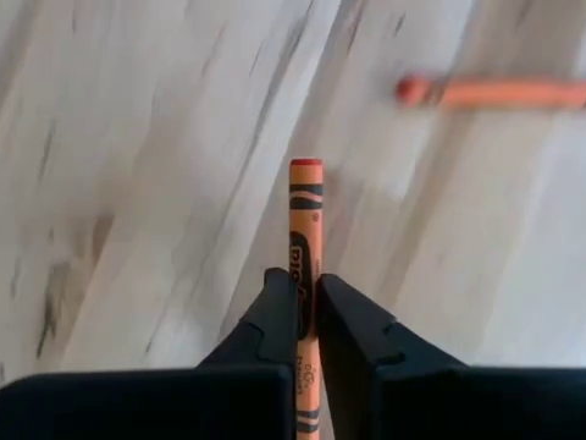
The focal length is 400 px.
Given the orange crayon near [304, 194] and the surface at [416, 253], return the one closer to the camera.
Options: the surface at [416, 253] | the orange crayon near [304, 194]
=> the orange crayon near [304, 194]
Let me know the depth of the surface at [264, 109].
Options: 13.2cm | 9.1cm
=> 13.2cm
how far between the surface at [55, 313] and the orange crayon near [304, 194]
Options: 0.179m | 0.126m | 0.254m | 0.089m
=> 0.089m
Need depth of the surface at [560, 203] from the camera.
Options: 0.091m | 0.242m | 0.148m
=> 0.148m
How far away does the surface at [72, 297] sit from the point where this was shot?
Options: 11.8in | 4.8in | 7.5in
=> 4.8in
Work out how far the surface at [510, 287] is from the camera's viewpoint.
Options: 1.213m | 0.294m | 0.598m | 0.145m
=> 0.145m
